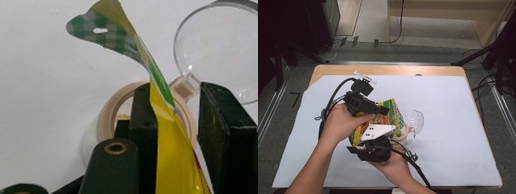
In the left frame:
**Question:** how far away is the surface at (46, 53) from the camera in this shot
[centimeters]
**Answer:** 30.4 centimeters

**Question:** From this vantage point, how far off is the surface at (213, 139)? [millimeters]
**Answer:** 88 millimeters

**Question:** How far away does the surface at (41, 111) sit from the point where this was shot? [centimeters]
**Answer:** 28.2 centimeters

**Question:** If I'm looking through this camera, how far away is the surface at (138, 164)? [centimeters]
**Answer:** 6.9 centimeters

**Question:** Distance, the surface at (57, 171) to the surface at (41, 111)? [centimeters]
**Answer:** 6.1 centimeters

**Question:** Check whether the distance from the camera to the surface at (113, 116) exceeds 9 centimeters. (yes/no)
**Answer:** Yes

